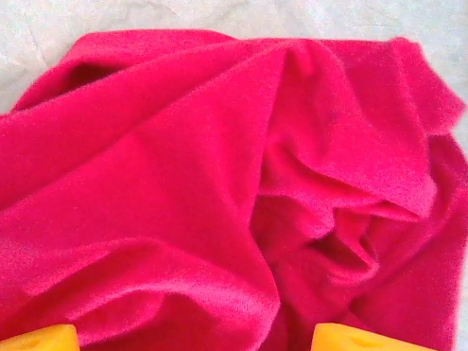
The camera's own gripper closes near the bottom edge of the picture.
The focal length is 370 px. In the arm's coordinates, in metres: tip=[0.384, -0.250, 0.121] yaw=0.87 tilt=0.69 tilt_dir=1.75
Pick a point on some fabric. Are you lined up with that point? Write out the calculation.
Fabric: pixel (194, 197)
Spot straight below the gripper: (100, 287)
Offset right in the image ≈ 0.013 m
Offset up in the image ≈ 0.039 m
Image right, in the arm's axes = (cos(yaw), sin(yaw)) = (cos(0.87), sin(0.87)) = (0.645, 0.764)
Image up, in the arm's axes = (-sin(yaw), cos(yaw)) = (-0.764, 0.645)
Move = offset right × image right + offset up × image up = 0.013 × (0.645, 0.764) + 0.039 × (-0.764, 0.645) = (-0.021, 0.035) m
New position = tip + move = (0.384, -0.250) + (-0.021, 0.035) = (0.363, -0.215) m
Length of the move = √((-0.021)² + 0.035²) = 0.041 m
Lined up (within 0.02 m)? 0.041 ≥ 0.02, so no
